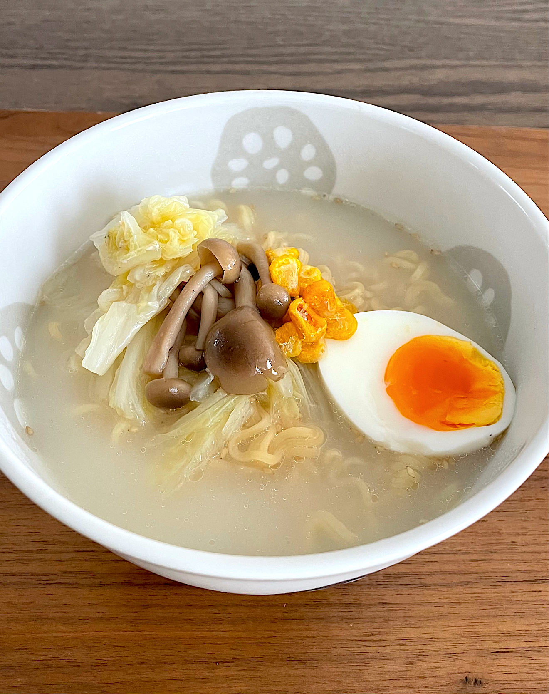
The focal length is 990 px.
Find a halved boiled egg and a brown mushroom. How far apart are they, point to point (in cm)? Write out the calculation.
Halved boiled egg: pixel (417, 384), depth ≈ 27.1 cm
Brown mushroom: pixel (172, 323), depth ≈ 27.2 cm
Gap in the image plane ≈ 6.9 cm
Depth gap = 27.2 − 27.1 = 0.1 cm
Straight-line distance = √(gap in the image plane² + depth gap²) = √(6.9² + 0.1²) = 6.9 cm
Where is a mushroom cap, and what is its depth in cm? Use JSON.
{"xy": [243, 353], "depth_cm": 26.0}
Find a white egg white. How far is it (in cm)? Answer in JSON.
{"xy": [371, 394], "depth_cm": 27.4}
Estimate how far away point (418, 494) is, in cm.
26.5
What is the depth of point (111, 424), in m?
0.274
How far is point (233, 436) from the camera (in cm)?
27.0
